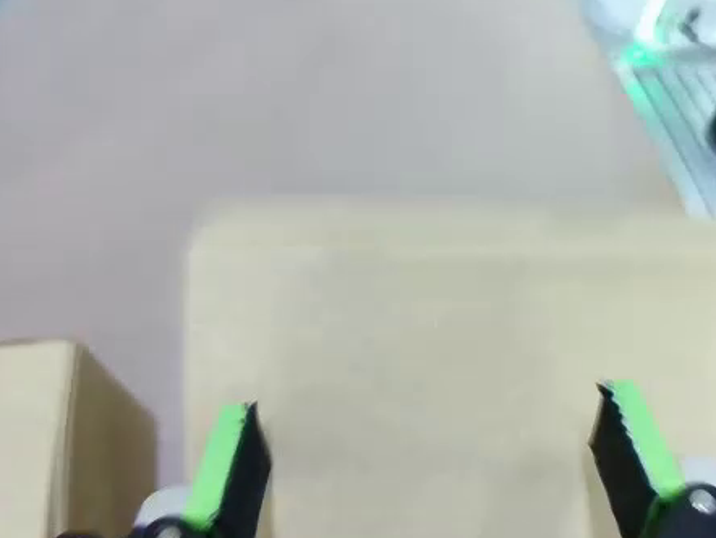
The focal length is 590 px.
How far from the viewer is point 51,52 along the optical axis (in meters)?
0.46

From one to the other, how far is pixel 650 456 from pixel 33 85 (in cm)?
51.2

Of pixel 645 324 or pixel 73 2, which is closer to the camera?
pixel 645 324

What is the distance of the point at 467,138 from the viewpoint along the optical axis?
0.36 meters

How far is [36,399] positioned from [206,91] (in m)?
0.28

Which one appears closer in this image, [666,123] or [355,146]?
[355,146]

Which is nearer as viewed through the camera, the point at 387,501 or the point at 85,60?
the point at 387,501

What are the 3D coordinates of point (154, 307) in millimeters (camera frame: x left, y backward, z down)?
(109, -303, 21)

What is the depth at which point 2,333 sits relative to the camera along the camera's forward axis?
11.72 inches

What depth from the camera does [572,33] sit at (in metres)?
0.43

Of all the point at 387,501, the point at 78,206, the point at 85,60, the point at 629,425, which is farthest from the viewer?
the point at 85,60

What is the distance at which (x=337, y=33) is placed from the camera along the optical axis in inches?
17.28

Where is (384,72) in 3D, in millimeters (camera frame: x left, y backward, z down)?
(-18, -406, -141)

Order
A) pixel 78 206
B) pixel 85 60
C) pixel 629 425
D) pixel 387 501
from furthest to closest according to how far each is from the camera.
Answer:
pixel 85 60
pixel 78 206
pixel 387 501
pixel 629 425

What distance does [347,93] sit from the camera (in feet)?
1.29

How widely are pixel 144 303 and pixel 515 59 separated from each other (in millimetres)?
311

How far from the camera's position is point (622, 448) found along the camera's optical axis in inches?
4.19

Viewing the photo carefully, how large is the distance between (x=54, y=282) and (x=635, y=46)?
0.66 metres

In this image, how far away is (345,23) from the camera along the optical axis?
44.8cm

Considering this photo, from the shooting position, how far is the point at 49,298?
1.015 feet

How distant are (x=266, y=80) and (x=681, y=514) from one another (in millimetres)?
391

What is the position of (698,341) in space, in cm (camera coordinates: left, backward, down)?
(-11.0, -16.7, 2.4)

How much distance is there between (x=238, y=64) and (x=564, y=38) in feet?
0.85
